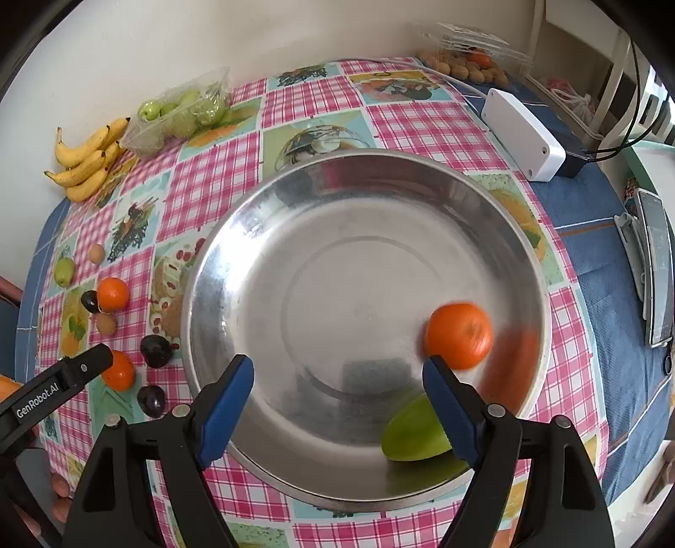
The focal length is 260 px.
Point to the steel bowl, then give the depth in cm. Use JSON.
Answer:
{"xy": [236, 236], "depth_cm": 17.3}

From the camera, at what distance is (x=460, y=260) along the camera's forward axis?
6.45 inches

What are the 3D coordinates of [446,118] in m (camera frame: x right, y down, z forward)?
(0.122, -0.189, 0.221)

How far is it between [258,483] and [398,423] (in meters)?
0.104

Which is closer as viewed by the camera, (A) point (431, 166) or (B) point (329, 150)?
(A) point (431, 166)

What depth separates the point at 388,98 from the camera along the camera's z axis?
24.1 cm

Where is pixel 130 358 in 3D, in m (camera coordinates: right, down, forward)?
(-0.191, 0.063, 0.177)

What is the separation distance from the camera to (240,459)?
0.366 feet

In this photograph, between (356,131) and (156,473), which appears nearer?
(156,473)

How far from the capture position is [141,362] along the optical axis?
17.4cm

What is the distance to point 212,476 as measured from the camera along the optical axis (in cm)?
13.5

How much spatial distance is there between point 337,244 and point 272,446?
0.141 metres

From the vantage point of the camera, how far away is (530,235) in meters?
0.164

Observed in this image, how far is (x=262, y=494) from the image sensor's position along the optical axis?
128 millimetres

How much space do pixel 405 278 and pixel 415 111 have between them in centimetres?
20.7

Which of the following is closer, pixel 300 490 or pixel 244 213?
pixel 300 490

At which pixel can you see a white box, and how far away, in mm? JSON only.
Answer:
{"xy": [523, 133], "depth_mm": 165}

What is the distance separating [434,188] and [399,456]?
174 millimetres

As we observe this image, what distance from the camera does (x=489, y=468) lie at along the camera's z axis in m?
0.044

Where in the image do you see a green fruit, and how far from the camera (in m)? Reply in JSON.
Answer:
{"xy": [411, 432], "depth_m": 0.111}

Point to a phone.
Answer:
(656, 270)
